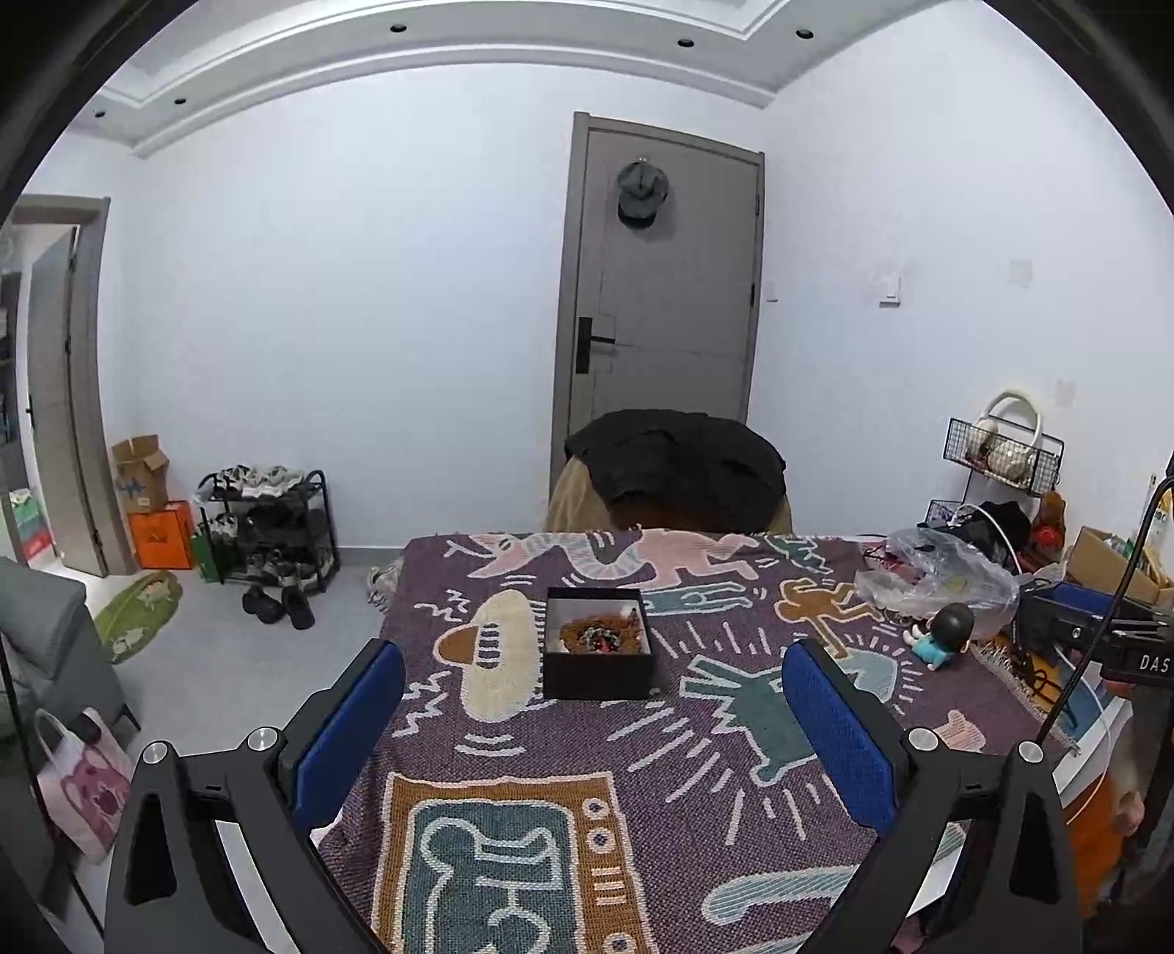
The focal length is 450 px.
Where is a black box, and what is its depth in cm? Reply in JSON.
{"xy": [599, 654], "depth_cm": 39.1}
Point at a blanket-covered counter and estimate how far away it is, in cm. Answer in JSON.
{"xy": [661, 771], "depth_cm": 33.2}
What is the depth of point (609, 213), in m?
1.558
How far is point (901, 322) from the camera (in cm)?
99.7
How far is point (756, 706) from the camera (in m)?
0.405
